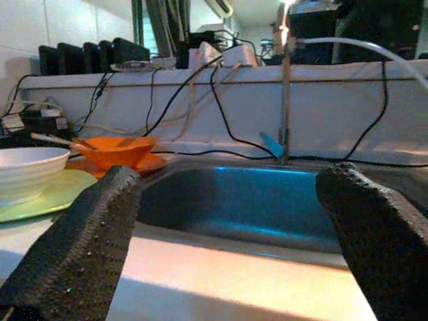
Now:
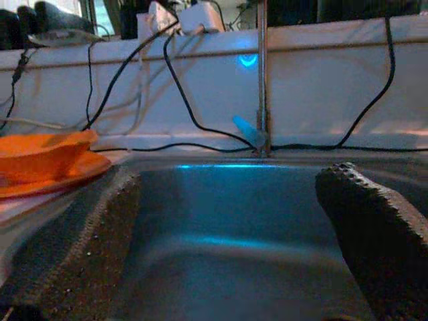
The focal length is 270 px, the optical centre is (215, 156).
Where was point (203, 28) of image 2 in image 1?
[241, 64]
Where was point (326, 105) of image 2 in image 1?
[335, 126]
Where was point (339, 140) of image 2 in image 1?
[345, 155]
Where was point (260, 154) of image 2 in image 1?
[280, 161]
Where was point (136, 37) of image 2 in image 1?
[187, 66]
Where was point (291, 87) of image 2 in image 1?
[307, 111]
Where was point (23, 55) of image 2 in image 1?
[104, 77]
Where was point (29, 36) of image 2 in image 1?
[111, 65]
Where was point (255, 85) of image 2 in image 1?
[279, 107]
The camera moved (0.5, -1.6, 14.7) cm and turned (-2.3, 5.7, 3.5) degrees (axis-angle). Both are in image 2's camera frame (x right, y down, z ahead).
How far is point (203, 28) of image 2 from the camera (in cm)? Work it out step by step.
In image 1: (241, 64)
Lens distortion: small
With the camera's turn undone = (241, 64) rotated by (2.3, -5.7, -3.5) degrees = (208, 51)
Parallax in y = 51 - 28 = 23 px
Pixels from centre = 51 - 156 = -105 px
Depth = (focal length * move down - pixels from centre * move ahead) / parallax = (270 * (-1.6) - (-105) * 14.7) / 23 = (-432 - (-1543.5)) / 23 = 1111.5 / 23 = 48.3 cm
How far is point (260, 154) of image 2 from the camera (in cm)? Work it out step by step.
In image 1: (280, 161)
Lens distortion: small
With the camera's turn undone = (280, 161) rotated by (2.3, -5.7, -3.5) degrees = (252, 147)
Parallax in x = 252 - 260 = -8 px, too small to triangulate
Estimated depth ~ 50.9 cm
